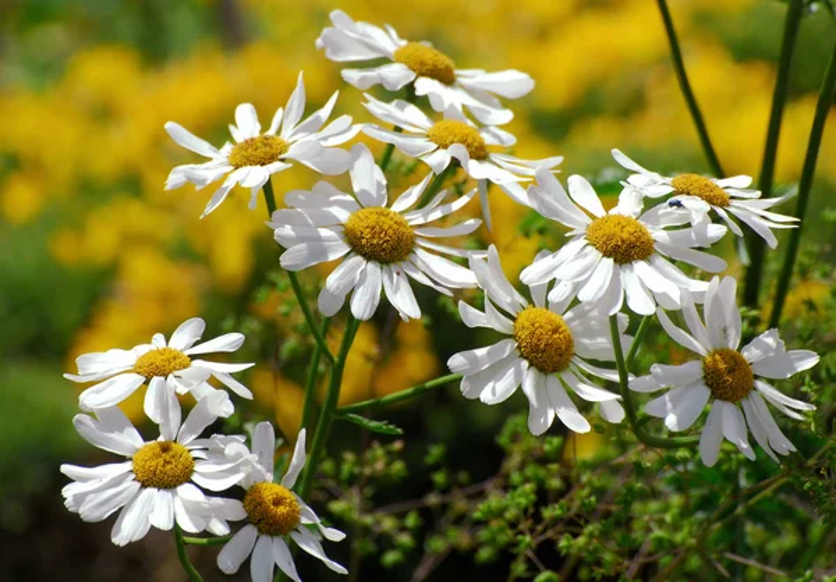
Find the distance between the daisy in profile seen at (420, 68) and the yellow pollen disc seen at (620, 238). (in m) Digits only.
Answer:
0.074
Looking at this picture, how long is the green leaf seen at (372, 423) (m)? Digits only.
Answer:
0.011
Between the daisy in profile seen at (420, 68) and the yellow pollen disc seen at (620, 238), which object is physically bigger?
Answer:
daisy in profile
